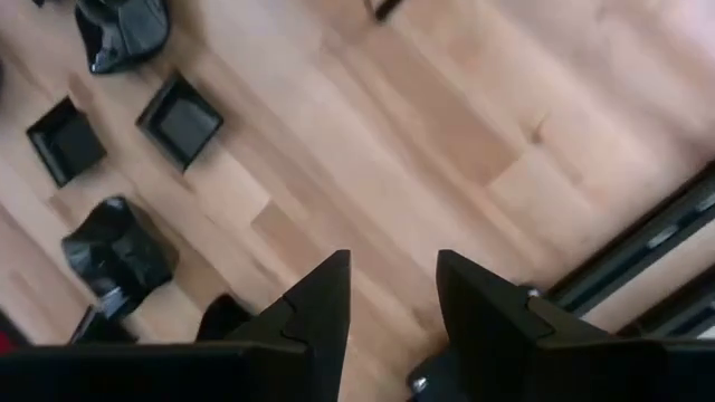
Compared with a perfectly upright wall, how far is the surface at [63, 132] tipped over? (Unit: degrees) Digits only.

86

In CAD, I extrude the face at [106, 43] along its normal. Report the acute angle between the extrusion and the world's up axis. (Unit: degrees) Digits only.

2

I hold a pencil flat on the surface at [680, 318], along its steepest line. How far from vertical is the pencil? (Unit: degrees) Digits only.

82

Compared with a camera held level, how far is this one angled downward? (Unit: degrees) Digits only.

76

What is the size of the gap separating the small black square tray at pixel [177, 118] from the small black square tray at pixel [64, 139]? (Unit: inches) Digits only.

2.1

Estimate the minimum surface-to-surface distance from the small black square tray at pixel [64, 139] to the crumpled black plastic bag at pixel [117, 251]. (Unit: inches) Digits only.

1.7

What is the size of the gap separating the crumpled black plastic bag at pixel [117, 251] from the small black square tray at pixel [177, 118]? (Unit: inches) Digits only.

2.1

